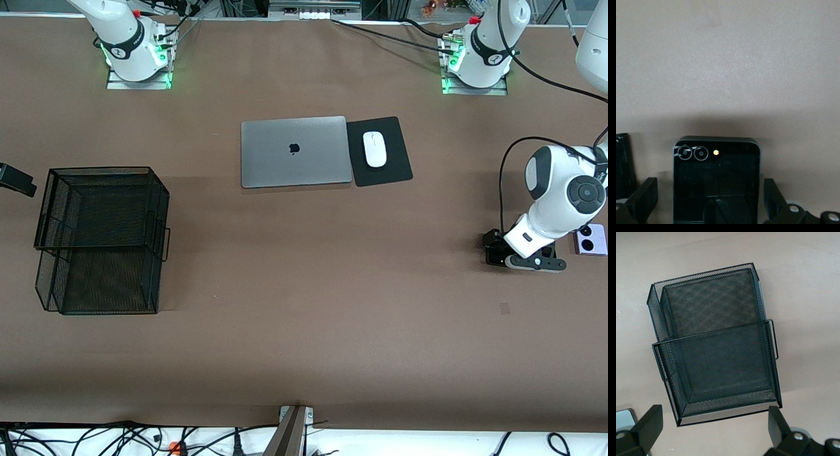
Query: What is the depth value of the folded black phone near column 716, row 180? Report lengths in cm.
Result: 14.5
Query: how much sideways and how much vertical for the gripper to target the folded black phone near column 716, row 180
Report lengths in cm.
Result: 0.6 right; 1.1 up
